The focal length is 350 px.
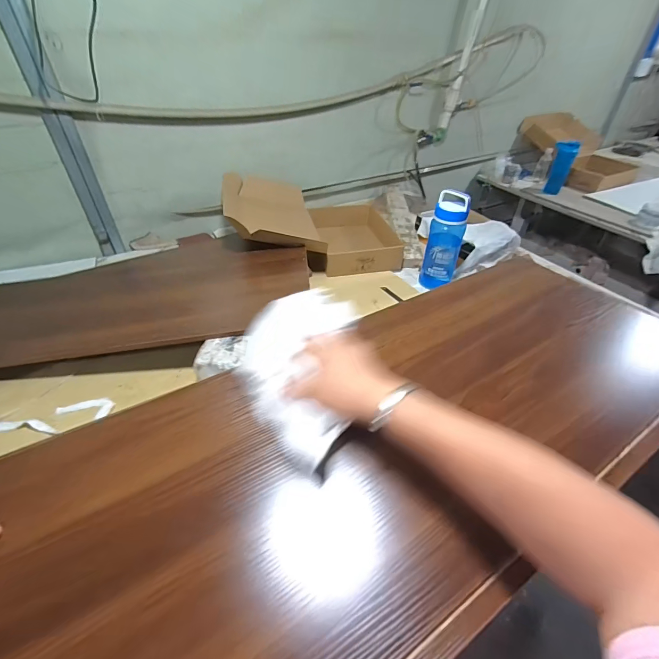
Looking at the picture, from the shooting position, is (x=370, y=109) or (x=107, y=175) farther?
(x=370, y=109)

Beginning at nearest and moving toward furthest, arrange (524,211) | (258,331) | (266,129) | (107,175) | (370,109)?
1. (258,331)
2. (107,175)
3. (266,129)
4. (370,109)
5. (524,211)

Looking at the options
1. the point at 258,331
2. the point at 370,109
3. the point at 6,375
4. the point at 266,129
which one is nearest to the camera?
the point at 258,331

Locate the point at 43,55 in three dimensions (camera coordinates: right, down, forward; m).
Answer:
(-0.724, -0.693, 0.896)

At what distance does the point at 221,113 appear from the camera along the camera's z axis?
1204mm

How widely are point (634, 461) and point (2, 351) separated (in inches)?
49.56

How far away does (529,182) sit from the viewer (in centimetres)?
190.2

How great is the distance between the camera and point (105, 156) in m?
1.059

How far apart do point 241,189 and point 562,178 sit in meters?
1.502

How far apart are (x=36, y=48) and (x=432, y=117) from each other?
138.5 centimetres

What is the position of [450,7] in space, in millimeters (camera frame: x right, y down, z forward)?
(454, -1213, 1332)

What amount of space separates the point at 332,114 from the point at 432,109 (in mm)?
465

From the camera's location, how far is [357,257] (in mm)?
1127

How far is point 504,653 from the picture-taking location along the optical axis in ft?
3.351

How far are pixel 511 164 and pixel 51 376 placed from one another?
2.120 m

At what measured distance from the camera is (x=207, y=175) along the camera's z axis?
127.2cm

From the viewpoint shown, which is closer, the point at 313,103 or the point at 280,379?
the point at 280,379

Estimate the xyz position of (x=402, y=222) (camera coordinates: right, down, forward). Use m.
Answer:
(0.293, -0.427, 1.417)

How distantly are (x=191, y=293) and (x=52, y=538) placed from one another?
3.204 ft

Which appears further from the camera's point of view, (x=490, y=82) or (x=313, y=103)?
(x=490, y=82)

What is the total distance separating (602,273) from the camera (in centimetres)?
192.5

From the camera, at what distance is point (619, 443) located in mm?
380

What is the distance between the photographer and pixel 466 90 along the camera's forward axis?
5.107 ft
